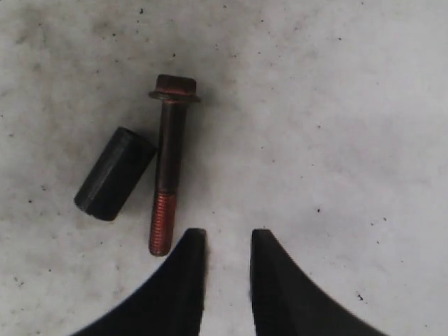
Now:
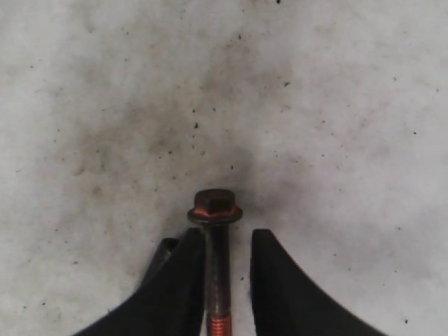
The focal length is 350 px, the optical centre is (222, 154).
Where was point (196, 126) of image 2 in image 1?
[141, 12]
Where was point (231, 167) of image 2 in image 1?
[174, 55]
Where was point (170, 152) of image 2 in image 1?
[113, 34]
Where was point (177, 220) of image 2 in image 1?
[118, 104]
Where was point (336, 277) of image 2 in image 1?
[263, 167]
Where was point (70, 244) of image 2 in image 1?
[6, 119]
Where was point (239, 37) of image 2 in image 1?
out of view
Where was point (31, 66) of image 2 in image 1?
out of view
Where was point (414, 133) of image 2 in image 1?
[340, 39]
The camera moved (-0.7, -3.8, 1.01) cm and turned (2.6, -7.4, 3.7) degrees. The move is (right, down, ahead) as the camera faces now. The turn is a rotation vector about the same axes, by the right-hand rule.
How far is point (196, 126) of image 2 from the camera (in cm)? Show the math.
In image 1: (141, 12)
Lens distortion: small
Corrected for the turn = (141, 12) rotated by (-2.6, 7.4, -3.7) degrees = (180, 37)
Disparity in y = 37 - 126 = -89 px
Pixels from centre = 37 - 154 = -117 px
Depth = (focal length * move down - pixels from centre * move ahead) / disparity = (350 * (-3.8) - (-117) * 1.01) / (-89) = (-1330 - (-118.17)) / (-89) = -1211.83 / (-89) = 13.6 cm
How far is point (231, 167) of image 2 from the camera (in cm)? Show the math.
In image 1: (174, 55)
Lens distortion: small
Corrected for the turn = (174, 55) rotated by (-2.6, 7.4, -3.7) degrees = (214, 75)
Disparity in y = 75 - 167 = -92 px
Pixels from centre = 75 - 154 = -79 px
Depth = (focal length * move down - pixels from centre * move ahead) / disparity = (350 * (-3.8) - (-79) * 1.01) / (-92) = (-1330 - (-79.79)) / (-92) = -1250.21 / (-92) = 13.6 cm
